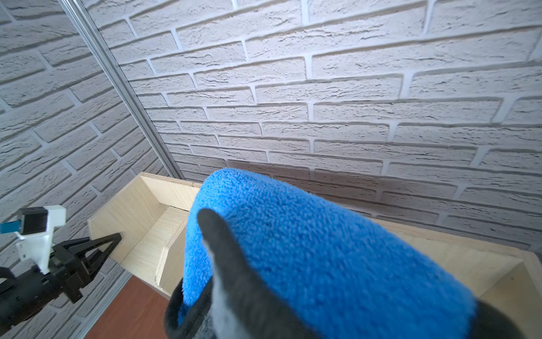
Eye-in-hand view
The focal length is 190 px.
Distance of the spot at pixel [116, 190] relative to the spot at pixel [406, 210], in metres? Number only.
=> 0.913
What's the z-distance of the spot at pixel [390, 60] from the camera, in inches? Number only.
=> 13.1
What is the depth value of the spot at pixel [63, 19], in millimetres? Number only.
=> 506
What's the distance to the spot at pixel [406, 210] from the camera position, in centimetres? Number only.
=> 50.2
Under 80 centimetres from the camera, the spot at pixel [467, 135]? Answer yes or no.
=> yes
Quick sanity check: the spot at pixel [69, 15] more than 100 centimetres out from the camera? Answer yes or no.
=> no
